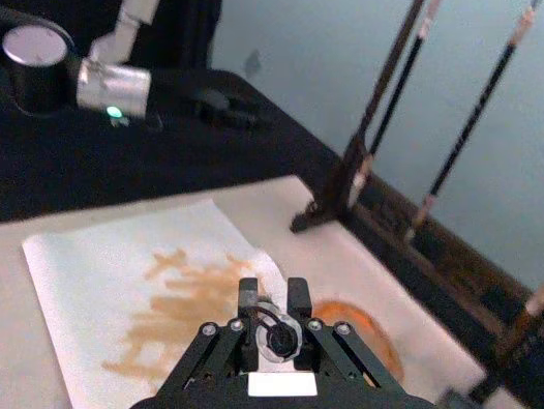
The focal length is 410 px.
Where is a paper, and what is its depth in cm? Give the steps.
Pixel: (128, 287)
Edge pixels: (50, 331), (272, 260)
Apparent span = √((272 - 50)² + (331 - 260)²) = 233 px
True span ≈ 22.5 cm
Depth = focal length · true span / apparent span = 410 · 22.5 / 233 = 39.6 cm
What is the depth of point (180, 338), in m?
0.36
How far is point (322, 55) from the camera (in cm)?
76.0
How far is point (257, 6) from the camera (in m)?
0.91
